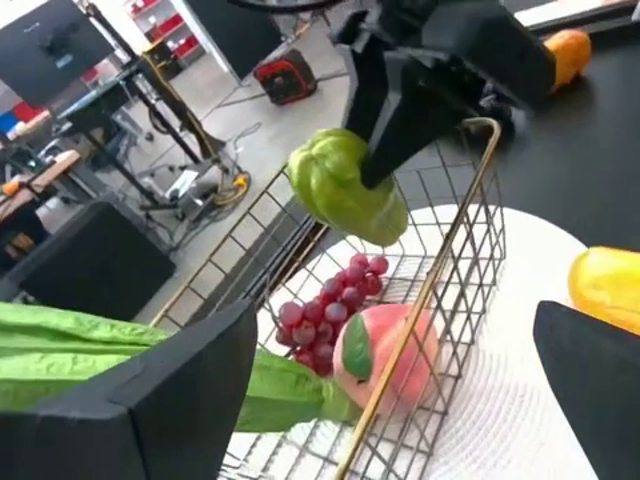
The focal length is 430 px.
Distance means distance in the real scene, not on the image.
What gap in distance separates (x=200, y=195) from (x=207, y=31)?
2347 millimetres

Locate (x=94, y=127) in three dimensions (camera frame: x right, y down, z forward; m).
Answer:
(-1.570, -0.787, 3.162)

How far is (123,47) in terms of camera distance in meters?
2.976

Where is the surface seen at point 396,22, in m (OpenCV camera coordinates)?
(0.046, -0.129, 0.253)

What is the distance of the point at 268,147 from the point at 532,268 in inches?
126.96

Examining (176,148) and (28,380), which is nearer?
(28,380)

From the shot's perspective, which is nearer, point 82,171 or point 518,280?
point 518,280

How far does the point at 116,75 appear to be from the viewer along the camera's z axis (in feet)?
9.954

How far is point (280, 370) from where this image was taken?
12.17 inches

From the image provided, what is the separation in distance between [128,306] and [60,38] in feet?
5.631

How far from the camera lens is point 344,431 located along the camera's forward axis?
0.329 metres

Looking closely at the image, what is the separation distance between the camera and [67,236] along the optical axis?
2.408 m

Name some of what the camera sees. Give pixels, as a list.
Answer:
- pink peach (383, 354)

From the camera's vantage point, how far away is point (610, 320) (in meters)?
0.237

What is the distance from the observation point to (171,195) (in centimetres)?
342.5

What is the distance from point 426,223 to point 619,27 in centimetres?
34.8

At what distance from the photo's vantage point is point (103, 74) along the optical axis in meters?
3.116

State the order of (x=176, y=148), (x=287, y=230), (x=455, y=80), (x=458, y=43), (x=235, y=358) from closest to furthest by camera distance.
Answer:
1. (x=235, y=358)
2. (x=458, y=43)
3. (x=455, y=80)
4. (x=287, y=230)
5. (x=176, y=148)
